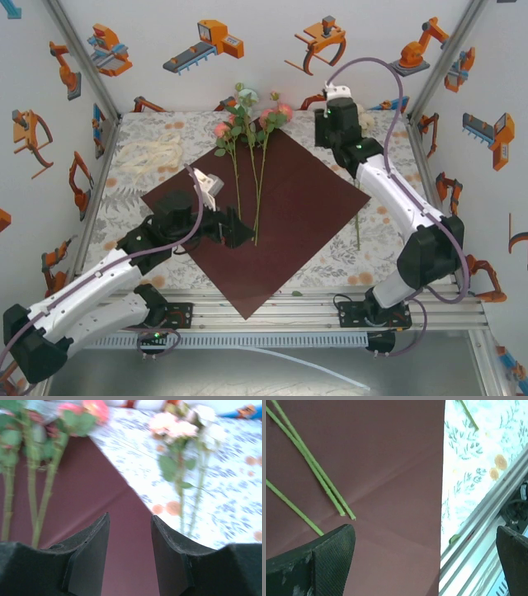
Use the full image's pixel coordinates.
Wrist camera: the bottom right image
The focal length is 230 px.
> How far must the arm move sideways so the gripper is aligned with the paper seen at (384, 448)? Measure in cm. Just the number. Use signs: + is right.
-6.4
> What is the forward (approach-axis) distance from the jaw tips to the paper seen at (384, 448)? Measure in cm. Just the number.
21.6
